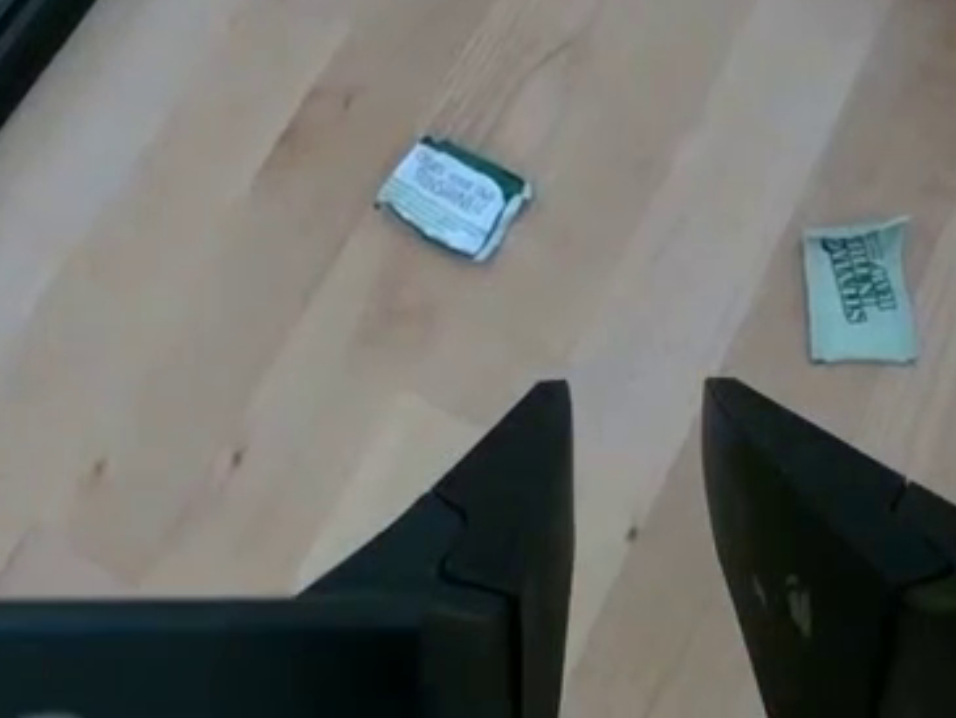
Question: Does the pale green Stevia packet at 454,195 lie within 400 millimeters of the gripper's fingertips in a direct line? (yes/no)
Answer: Yes

Question: Is the pale green paper packet at 863,326 to the left or right of the pale green Stevia packet at 454,195 in the image?
Answer: right

Question: quick one: in the image, would the pale green Stevia packet at 454,195 go down or up to get to the pale green paper packet at 863,326?
Answer: down

